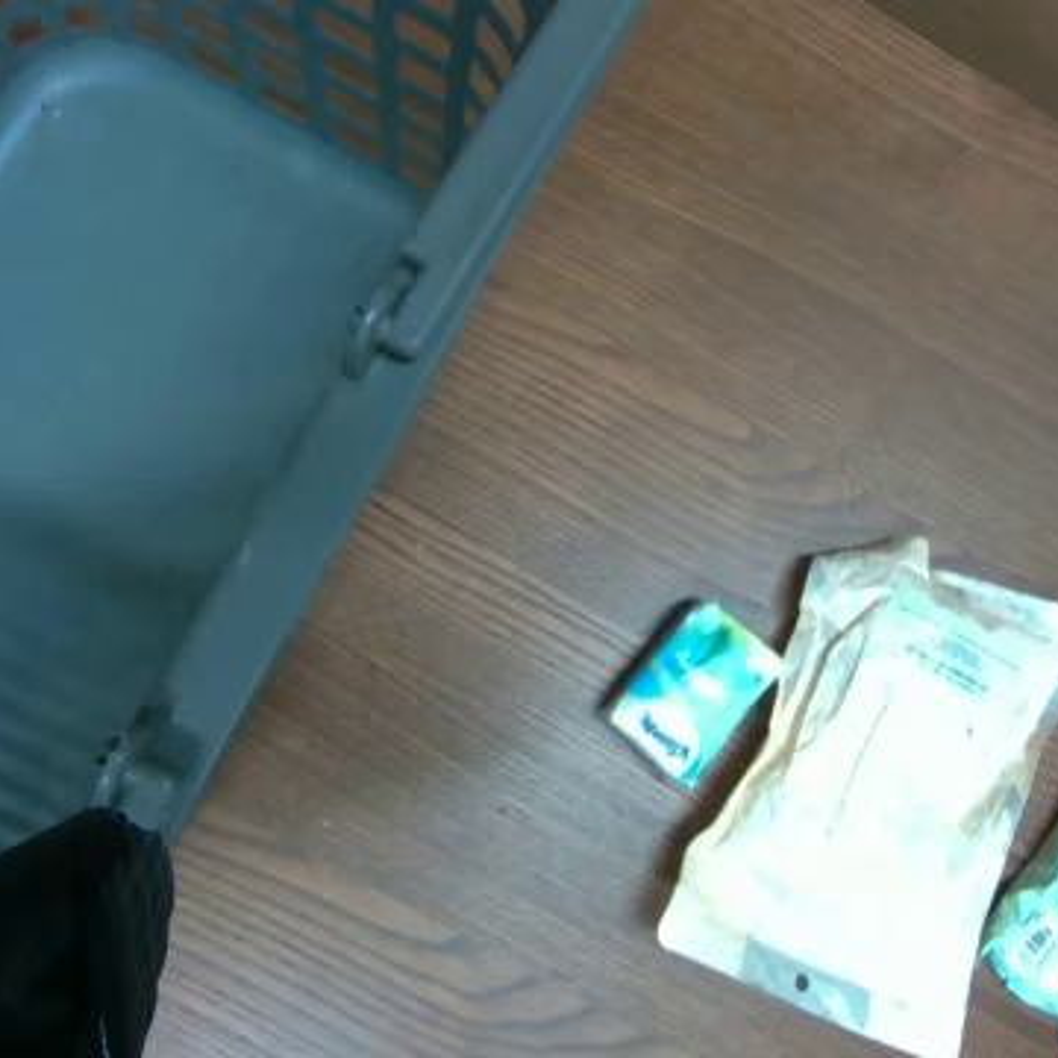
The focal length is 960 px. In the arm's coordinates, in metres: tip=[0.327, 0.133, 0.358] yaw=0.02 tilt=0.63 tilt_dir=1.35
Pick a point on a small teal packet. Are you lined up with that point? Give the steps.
Small teal packet: pixel (706, 674)
Where the gripper would land if lowered straight down: (476, 718)
Gap right in the picture ≈ 0.103 m
Gap up in the picture ≈ 0.022 m
Picture right, in the arm's axes = (cos(yaw), sin(yaw)) = (cos(0.02), sin(0.02)) = (1.000, 0.020)
Picture up, in the arm's axes = (-sin(yaw), cos(yaw)) = (-0.020, 1.000)
Move = gap right · picture right + gap up · picture up = 0.103 · (1.000, 0.020) + 0.022 · (-0.020, 1.000) = (0.103, 0.024) m
Goal = tip + move = (0.327, 0.133) + (0.103, 0.024) = (0.430, 0.157) m
Length of the move = √(0.103² + 0.024²) = 0.106 m
Lined up (within 0.02 m)? 0.106 ≥ 0.02, so no
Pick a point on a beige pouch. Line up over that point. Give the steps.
Beige pouch: pixel (844, 865)
Where the gripper would land if lowered straight down: (476, 718)
Gap right in the picture ≈ 0.168 m
Gap up in the picture ≈ -0.065 m
Picture right, in the arm's axes = (cos(yaw), sin(yaw)) = (cos(0.02), sin(0.02)) = (1.000, 0.020)
Picture up, in the arm's axes = (-sin(yaw), cos(yaw)) = (-0.020, 1.000)
Move = gap right · picture right + gap up · picture up = 0.168 · (1.000, 0.020) + (-0.065) · (-0.020, 1.000) = (0.169, -0.062) m
Goal = tip + move = (0.327, 0.133) + (0.169, -0.062) = (0.496, 0.071) m
Length of the move = √(0.169² + (-0.062)²) = 0.180 m
Already lined up (within 0.02 m)? 0.180 ≥ 0.02, so no
